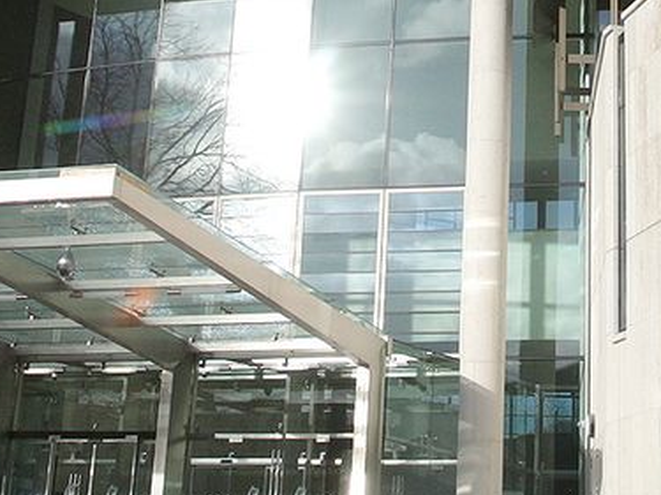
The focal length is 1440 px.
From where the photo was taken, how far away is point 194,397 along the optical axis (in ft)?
67.1

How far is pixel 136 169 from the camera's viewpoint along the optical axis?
23.8m

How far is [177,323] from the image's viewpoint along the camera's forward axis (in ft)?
60.8

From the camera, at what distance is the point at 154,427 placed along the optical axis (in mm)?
21149

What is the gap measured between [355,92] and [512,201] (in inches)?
119

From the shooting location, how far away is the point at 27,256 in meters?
16.0

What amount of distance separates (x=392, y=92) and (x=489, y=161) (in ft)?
9.74

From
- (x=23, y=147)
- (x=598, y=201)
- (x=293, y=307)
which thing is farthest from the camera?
(x=23, y=147)

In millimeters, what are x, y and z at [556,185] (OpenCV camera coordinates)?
(3405, -942, 22614)

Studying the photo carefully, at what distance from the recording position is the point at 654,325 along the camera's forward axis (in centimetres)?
1728

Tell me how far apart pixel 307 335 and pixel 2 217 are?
17.8ft

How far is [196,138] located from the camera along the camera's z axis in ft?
77.4

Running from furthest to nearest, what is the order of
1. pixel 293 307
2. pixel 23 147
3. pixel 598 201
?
pixel 23 147, pixel 598 201, pixel 293 307

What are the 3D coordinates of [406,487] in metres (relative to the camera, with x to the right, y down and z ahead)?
(1.03, 3.31, 20.15)

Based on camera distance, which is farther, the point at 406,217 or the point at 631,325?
the point at 406,217

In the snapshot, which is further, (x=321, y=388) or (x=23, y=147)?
(x=23, y=147)

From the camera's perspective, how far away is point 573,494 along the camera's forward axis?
21.3 m

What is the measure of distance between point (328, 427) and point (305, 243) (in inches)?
131

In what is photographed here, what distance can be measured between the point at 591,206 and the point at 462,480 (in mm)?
4270

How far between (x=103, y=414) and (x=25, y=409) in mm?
1278

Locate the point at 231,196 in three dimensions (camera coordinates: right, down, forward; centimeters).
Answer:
(-159, -82, 2310)

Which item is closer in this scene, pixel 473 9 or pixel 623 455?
pixel 623 455

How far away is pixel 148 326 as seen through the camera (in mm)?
18956
